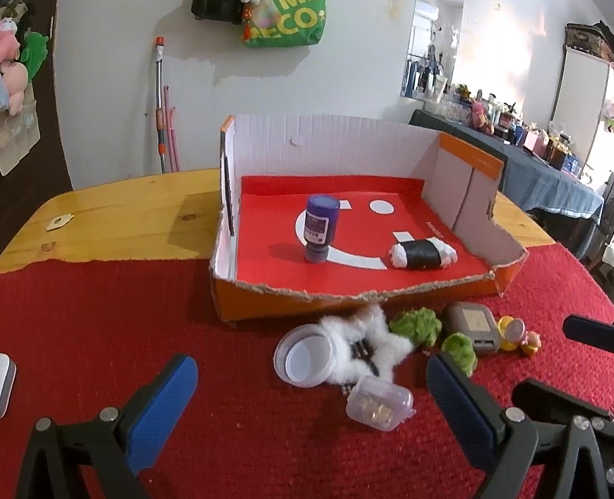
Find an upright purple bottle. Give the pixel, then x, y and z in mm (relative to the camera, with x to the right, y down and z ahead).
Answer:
[321,228], at (12, -17, 225)

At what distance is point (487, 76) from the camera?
1102 millimetres

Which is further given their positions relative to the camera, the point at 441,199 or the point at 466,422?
the point at 441,199

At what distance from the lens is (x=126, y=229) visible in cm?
29.4

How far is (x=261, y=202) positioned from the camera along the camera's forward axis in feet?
1.108

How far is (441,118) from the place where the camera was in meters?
1.108

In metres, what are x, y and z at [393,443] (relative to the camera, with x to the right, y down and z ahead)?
(0.051, 0.113, 0.128)

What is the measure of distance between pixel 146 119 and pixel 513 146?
1.717 meters

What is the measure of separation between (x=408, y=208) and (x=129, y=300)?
1.126 ft

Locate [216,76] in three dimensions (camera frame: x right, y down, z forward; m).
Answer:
(-0.396, -0.772, 1.014)

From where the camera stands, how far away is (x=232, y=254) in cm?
25.2

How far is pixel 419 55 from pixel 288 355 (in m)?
1.541

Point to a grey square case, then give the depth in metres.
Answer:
(474, 327), 0.180 metres

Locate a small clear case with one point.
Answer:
(379, 404)

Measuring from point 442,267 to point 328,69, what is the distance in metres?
1.187

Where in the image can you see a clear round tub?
[304, 361]

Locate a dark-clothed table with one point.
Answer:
[547,188]

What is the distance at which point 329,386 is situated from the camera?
0.525ft

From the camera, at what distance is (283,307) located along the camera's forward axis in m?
0.179

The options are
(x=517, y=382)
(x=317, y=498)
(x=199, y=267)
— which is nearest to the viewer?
(x=317, y=498)

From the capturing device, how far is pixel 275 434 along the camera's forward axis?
13.2 centimetres

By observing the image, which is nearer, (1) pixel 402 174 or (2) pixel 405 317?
(2) pixel 405 317

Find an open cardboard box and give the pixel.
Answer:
(238, 279)
